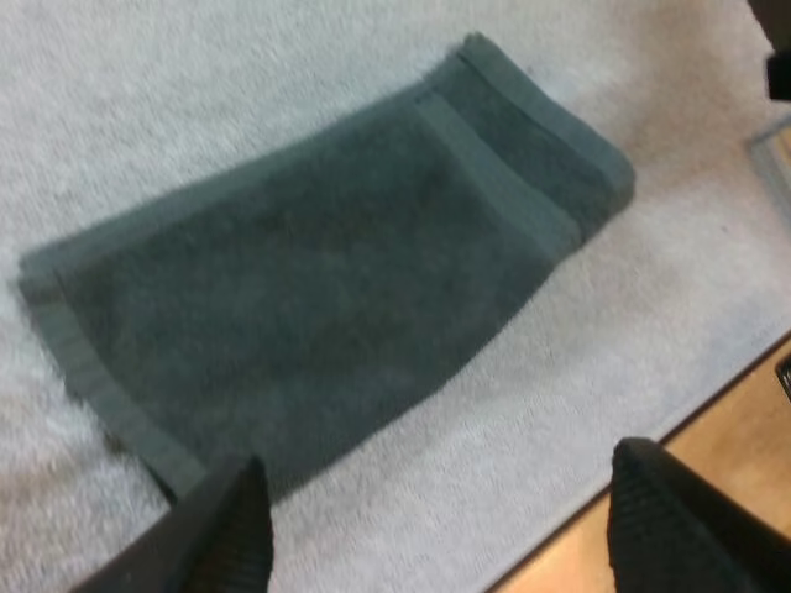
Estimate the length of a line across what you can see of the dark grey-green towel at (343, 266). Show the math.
True size ≈ 13.7 cm
Edge pixels: (286, 149), (412, 404)
Size in the image = √((412 - 286)² + (404 - 149)²) = 284 px
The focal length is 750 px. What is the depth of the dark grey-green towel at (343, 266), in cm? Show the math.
Distance = focal length · true size / size in the image = 750 · 13.7 / 284 = 36.2 cm
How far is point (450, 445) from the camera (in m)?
0.366
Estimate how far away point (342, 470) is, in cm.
33.8
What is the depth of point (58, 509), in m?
0.283
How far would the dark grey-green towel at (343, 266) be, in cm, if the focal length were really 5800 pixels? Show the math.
Distance = focal length · true size / size in the image = 5800 · 13.7 / 284 = 279.8 cm
